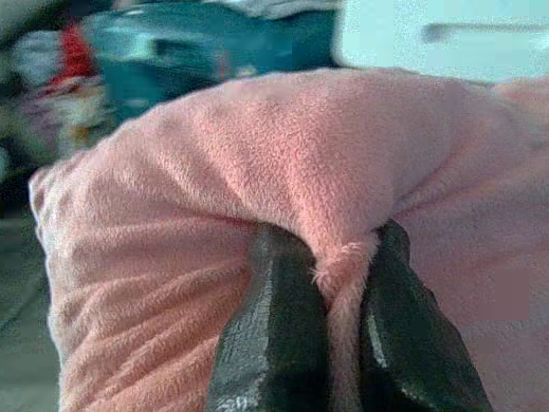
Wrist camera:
Input: Which is closest to the camera between point [207, 100] and point [403, 52]?
Output: point [207, 100]
Input: From this vantage point, how far off is point [442, 263]? Report lengths in m. Leave out the unit.
Output: 0.105
Input: Please tell me the depth of point [251, 349] as seen from the camera. Report lengths in m. Leave out the unit.
Output: 0.060
Input: Find the distance between point [222, 151] and the camera. Report lengths in m. Leave out the unit.
Output: 0.101
Input: Let me know the depth of point [360, 221]. Report lengths in m. Leave out the unit.
Output: 0.075
Input: If I'm looking through this camera, how far away is point [457, 115]? Report lengths in m. Leave out the unit.
Output: 0.114
Input: How far do you reckon point [207, 100] is from point [403, 52]? Report lengths in m. Leave out the unit.
Output: 0.435
